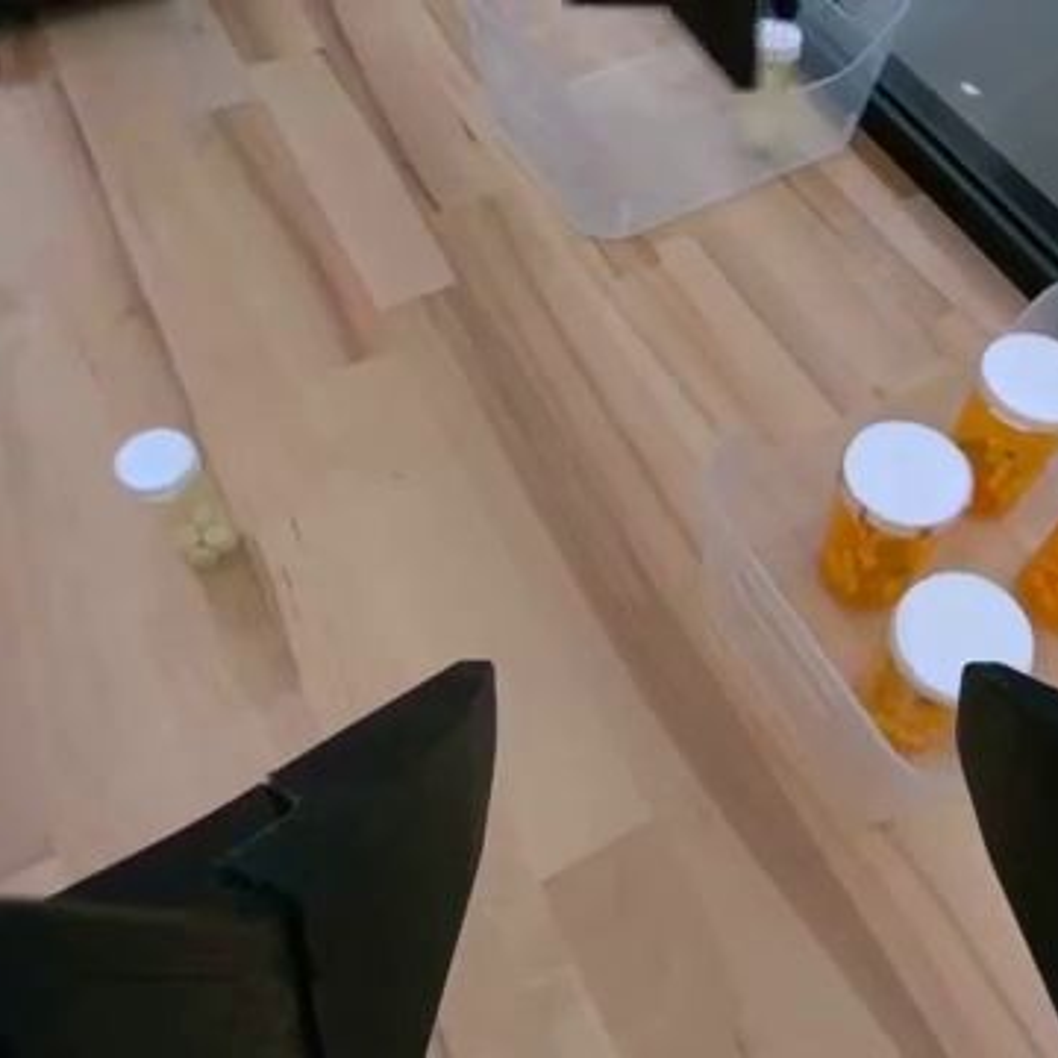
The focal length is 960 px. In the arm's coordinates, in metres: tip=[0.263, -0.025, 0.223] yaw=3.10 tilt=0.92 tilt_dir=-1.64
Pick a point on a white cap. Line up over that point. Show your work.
White cap: at (906, 465)
Going straight down, the gripper lands at: (656, 982)
Error right in the image ≈ 0.084 m
Error up in the image ≈ 0.157 m
Image right, in the arm's axes = (cos(yaw), sin(yaw)) = (cos(3.10), sin(3.10)) = (-0.999, 0.042)
Image up, in the arm's axes = (-sin(yaw), cos(yaw)) = (-0.042, -0.999)
Move = error right × image right + error up × image up = 0.084 × (-0.999, 0.042) + 0.157 × (-0.042, -0.999) = (-0.091, -0.153) m
New position = tip + move = (0.263, -0.025) + (-0.091, -0.153) = (0.172, -0.178) m
Distance to move = √((-0.091)² + (-0.153)²) = 0.178 m
Lined up before moving (within 0.02 m)? 0.178 ≥ 0.02, so no
